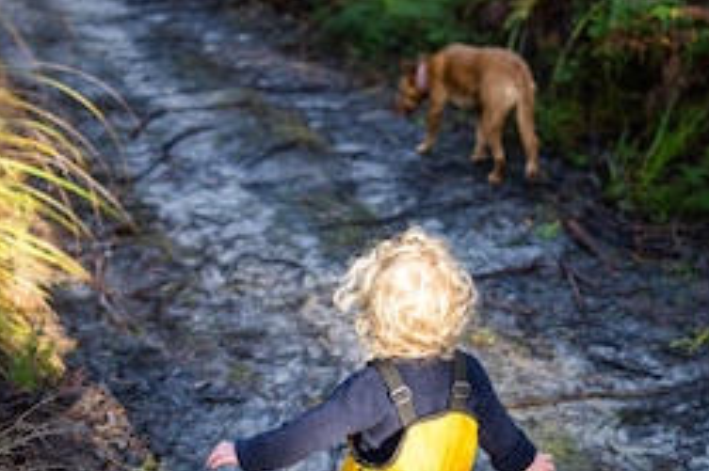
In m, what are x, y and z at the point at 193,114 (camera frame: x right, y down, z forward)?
(-0.98, -0.73, 5.73)

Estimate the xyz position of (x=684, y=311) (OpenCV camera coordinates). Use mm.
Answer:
(1344, 314, 3699)

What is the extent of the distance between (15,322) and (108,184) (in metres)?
1.58

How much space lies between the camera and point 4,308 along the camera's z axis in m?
3.33

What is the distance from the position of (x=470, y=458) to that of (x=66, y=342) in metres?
1.88

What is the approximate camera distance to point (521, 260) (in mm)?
4135

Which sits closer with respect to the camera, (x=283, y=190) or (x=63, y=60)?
(x=283, y=190)

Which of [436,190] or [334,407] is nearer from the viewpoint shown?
[334,407]

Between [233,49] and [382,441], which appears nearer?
[382,441]

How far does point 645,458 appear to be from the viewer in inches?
113

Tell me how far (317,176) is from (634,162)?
1637 millimetres

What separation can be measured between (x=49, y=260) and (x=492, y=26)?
11.0ft

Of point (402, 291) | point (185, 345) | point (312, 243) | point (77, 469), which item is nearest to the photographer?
point (402, 291)

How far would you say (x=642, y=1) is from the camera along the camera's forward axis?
15.5 feet

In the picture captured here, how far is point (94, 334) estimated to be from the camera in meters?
3.53

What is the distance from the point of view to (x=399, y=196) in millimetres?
4730

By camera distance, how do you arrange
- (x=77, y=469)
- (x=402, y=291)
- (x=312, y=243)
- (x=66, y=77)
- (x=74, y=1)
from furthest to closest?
(x=74, y=1), (x=66, y=77), (x=312, y=243), (x=77, y=469), (x=402, y=291)

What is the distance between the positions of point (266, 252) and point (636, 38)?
7.29 ft

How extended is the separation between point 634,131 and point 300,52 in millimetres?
2856

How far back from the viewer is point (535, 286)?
3947mm

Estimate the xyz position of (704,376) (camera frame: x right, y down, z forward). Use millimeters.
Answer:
(1272, 516, 3281)

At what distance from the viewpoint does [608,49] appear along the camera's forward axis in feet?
15.9

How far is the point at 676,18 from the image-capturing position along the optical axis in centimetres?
466
